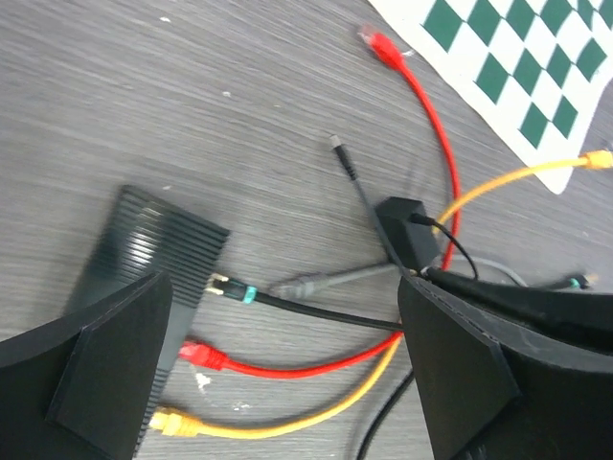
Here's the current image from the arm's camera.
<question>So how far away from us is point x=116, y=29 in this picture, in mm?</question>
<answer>235 mm</answer>
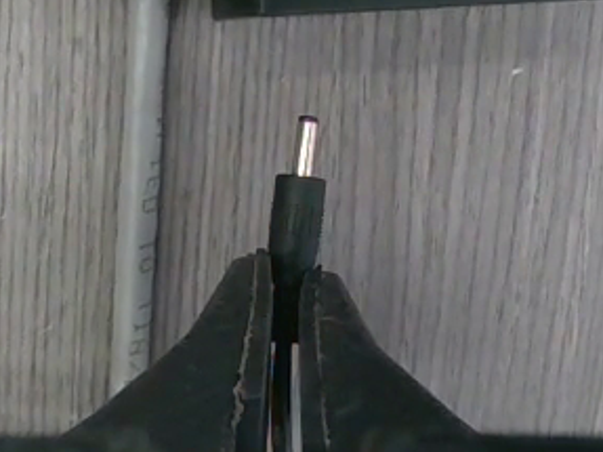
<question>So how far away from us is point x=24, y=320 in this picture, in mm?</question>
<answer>153 mm</answer>
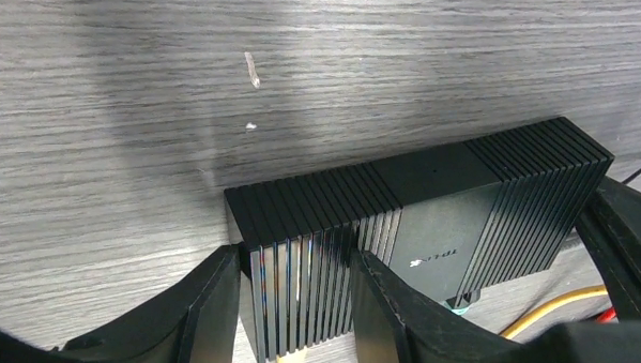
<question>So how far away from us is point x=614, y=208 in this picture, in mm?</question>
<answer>200 mm</answer>
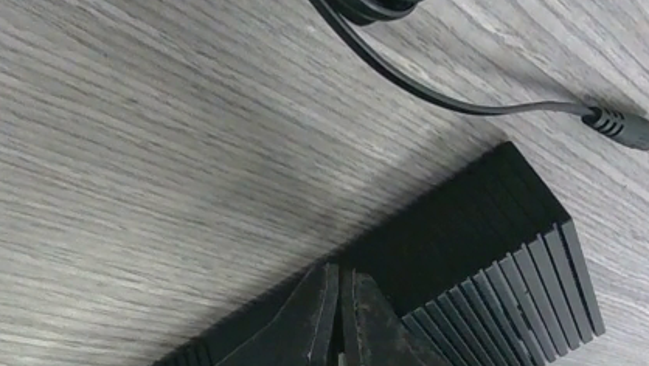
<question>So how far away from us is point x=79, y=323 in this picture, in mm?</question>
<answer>153 mm</answer>
